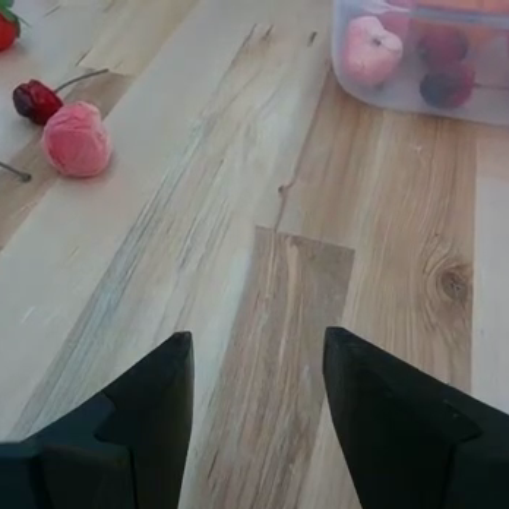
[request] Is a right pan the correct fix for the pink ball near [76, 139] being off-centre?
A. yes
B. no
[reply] B.
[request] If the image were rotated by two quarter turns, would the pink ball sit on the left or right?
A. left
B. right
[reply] B.
